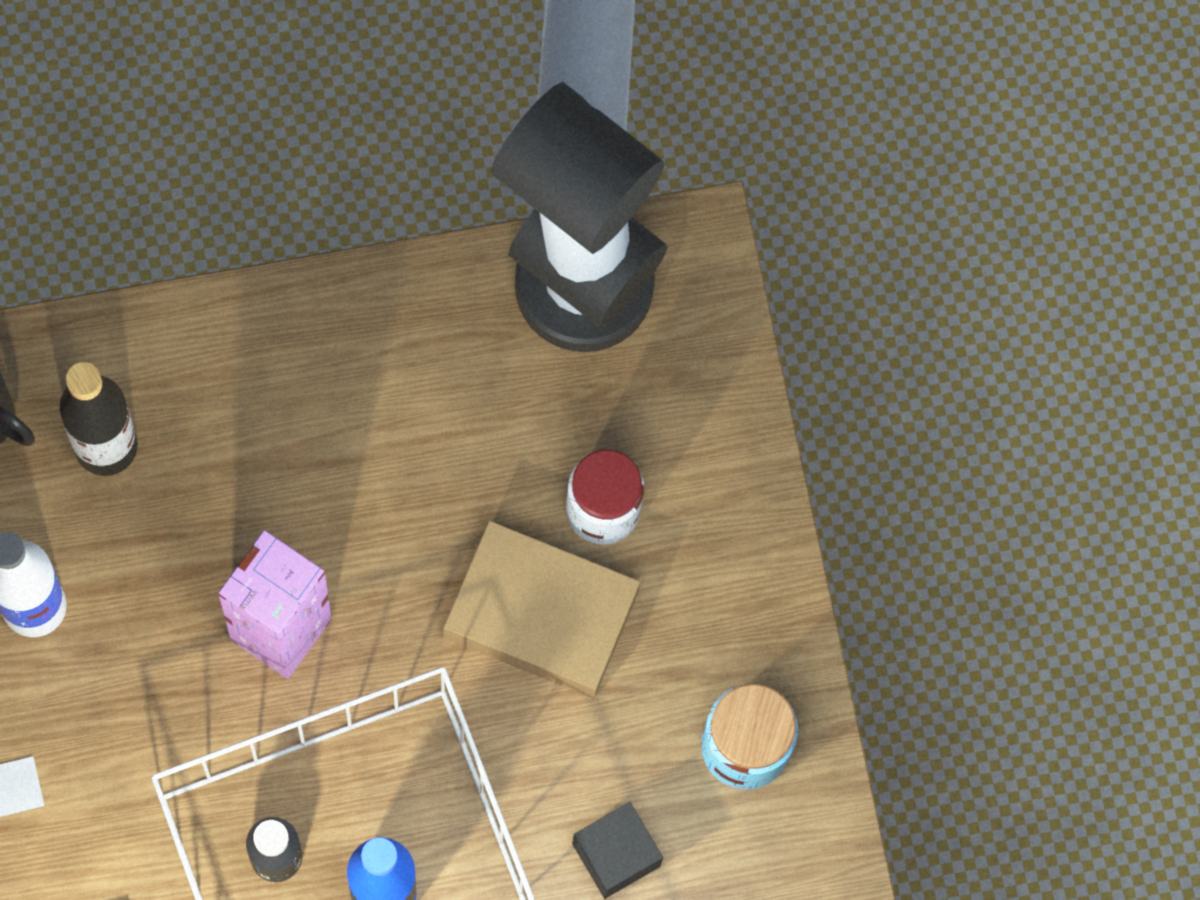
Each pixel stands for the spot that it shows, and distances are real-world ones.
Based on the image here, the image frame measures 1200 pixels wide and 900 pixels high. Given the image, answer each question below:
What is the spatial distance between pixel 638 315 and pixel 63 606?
0.602 metres

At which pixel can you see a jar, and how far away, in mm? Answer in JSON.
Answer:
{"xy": [749, 736], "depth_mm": 3496}

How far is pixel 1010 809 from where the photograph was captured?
14.433 feet

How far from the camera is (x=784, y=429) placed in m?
3.681

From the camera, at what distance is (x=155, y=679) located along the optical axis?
359.8cm

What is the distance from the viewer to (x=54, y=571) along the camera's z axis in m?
3.520

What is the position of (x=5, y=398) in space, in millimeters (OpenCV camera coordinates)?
(-547, -47, 3579)

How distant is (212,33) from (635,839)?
4.783 ft

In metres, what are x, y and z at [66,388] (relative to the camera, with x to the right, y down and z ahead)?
(-0.483, -0.056, 3.518)

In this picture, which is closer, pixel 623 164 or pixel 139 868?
pixel 623 164

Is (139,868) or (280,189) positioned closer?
(139,868)

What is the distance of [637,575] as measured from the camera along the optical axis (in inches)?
143.31

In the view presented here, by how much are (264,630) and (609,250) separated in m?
0.455

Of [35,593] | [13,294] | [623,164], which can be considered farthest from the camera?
[13,294]

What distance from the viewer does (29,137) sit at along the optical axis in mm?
4558

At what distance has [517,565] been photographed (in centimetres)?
359.2

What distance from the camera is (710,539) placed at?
3651 mm

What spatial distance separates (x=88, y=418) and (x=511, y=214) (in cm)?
115.4
